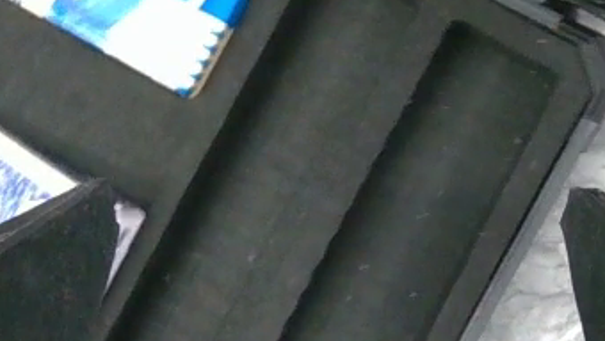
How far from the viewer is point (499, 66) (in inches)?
10.47

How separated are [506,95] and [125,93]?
13.2 cm

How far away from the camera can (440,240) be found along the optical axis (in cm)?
27.2

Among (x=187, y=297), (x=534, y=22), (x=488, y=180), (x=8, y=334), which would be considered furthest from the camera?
(x=187, y=297)

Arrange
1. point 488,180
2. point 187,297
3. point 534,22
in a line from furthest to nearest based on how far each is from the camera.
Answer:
point 187,297, point 488,180, point 534,22

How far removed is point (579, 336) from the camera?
0.956 feet

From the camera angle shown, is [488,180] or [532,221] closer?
[532,221]

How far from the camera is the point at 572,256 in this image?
0.141m

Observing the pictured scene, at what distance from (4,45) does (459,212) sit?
171 millimetres

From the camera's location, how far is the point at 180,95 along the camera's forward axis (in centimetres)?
26.4

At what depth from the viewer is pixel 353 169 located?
0.833 ft

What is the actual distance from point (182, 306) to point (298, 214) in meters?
0.055

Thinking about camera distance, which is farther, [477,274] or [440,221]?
[440,221]

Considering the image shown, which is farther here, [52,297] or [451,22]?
[451,22]

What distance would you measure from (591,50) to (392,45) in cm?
7.0

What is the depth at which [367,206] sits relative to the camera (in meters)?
0.274

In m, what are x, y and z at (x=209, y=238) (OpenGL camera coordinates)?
(-0.033, -0.024, -0.288)

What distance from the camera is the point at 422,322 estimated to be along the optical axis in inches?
10.79

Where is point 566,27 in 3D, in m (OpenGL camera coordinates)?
(0.085, 0.046, -0.239)

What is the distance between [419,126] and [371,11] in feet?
0.148

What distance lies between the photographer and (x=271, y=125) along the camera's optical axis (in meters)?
0.282

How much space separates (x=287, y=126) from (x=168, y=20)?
57mm

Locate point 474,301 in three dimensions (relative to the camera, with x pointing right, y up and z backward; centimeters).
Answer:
(5.6, -4.2, -25.0)
